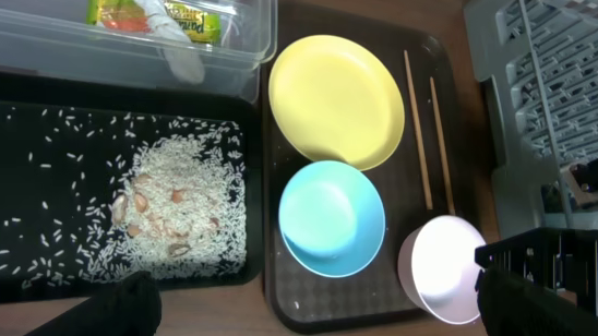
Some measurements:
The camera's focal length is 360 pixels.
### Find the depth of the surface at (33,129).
Around 33.4 centimeters.

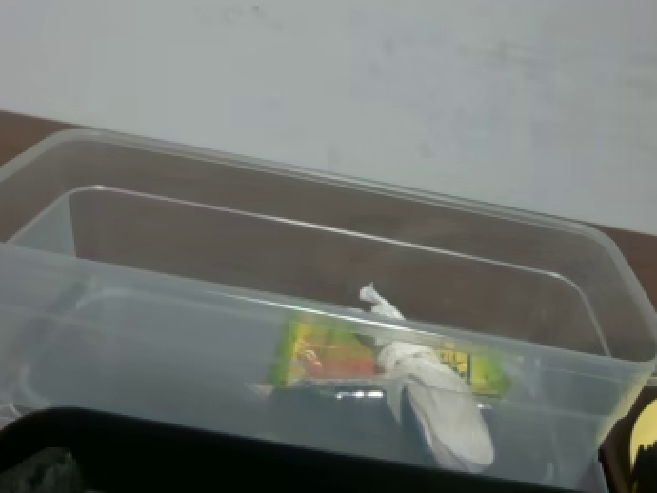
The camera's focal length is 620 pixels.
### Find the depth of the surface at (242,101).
Around 59.8 centimeters.

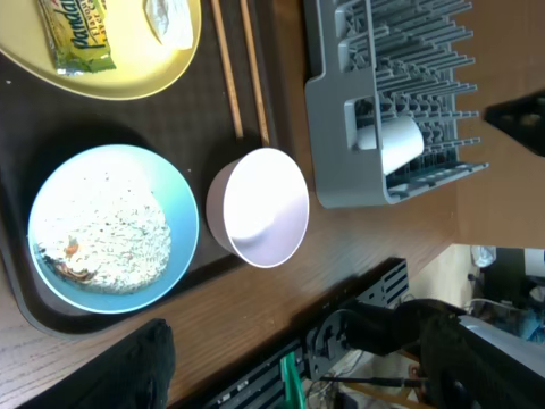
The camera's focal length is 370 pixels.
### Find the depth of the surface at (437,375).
Around 8.5 centimeters.

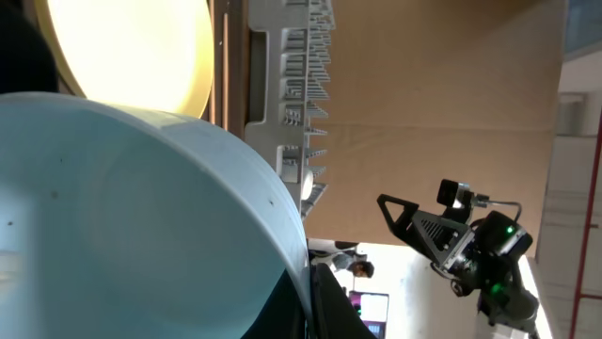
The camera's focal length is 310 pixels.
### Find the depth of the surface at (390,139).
Around 100.8 centimeters.

